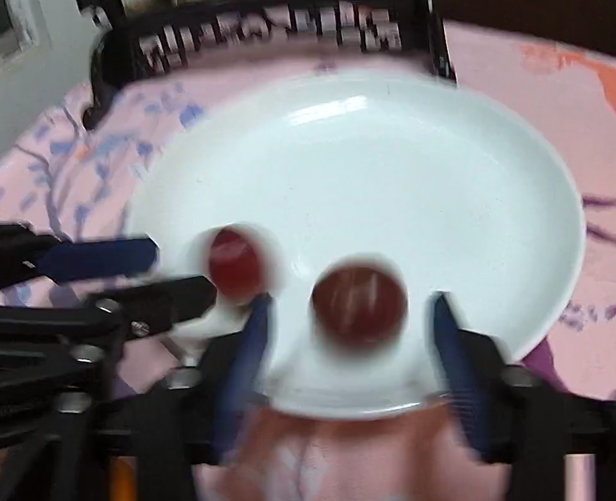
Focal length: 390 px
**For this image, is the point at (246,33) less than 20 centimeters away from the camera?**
nope

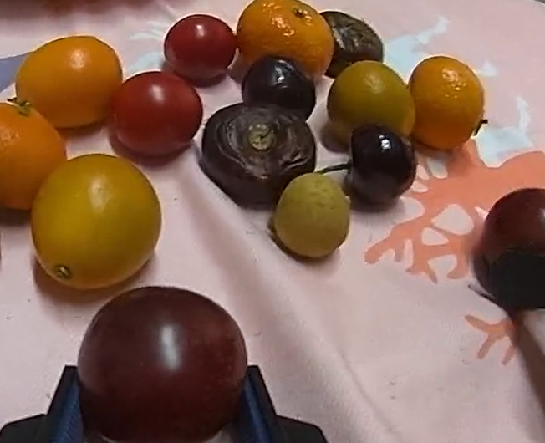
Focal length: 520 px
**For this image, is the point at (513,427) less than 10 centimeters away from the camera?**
nope

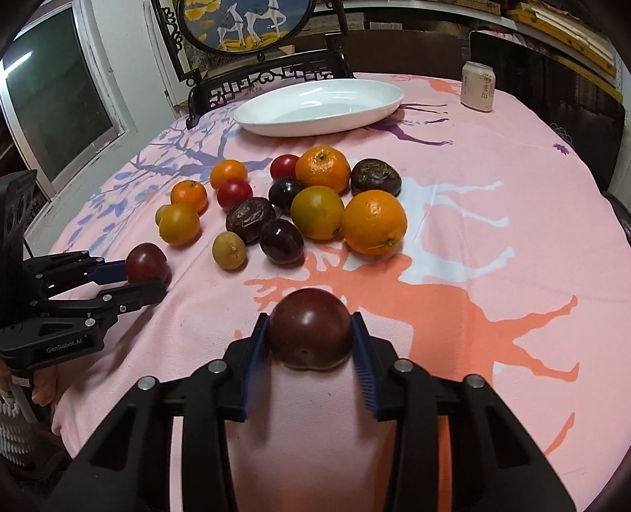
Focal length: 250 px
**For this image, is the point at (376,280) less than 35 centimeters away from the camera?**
yep

